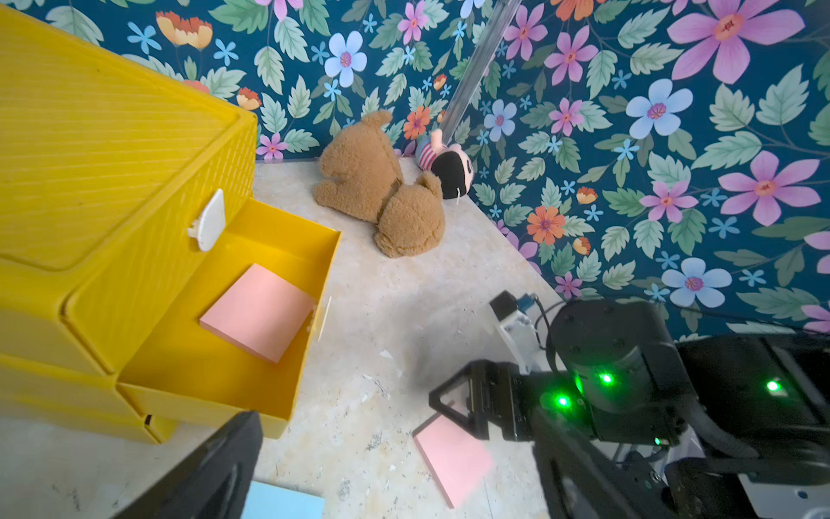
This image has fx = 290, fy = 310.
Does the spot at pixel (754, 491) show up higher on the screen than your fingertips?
No.

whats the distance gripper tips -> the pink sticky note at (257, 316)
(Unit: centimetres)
Something like 22.6 cm.

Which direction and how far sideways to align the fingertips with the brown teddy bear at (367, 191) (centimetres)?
It's 5.5 cm left.

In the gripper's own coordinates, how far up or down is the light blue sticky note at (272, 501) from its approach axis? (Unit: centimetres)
Move the gripper 21.5 cm down.

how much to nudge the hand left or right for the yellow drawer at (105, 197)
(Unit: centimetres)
From here, 15.3 cm left.

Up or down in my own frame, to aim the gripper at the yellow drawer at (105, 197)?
It's up in the gripper's frame.

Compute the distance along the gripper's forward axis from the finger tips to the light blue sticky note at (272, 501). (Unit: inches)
3.2 in in the pointing direction.

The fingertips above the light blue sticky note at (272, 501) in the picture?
Yes.

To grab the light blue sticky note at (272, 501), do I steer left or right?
Looks like left.

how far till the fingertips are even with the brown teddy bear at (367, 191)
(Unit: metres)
Estimated 0.411 m.

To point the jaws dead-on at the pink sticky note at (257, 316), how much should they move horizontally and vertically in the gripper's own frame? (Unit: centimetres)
Go 13.6 cm left and 8.0 cm down.

